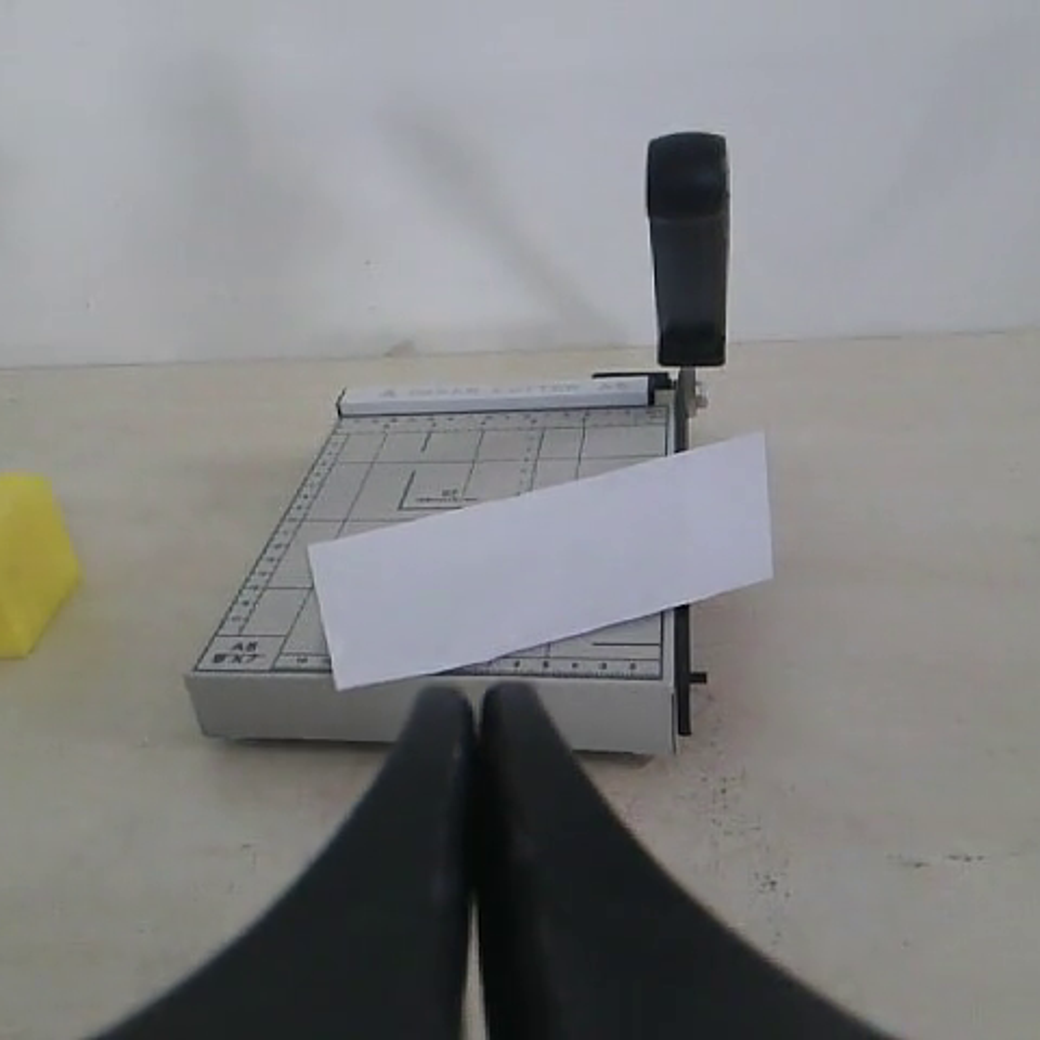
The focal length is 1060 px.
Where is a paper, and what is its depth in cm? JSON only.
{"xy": [482, 583], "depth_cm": 41.6}
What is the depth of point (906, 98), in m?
0.575
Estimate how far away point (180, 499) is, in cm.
58.8
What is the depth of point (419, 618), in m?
0.401
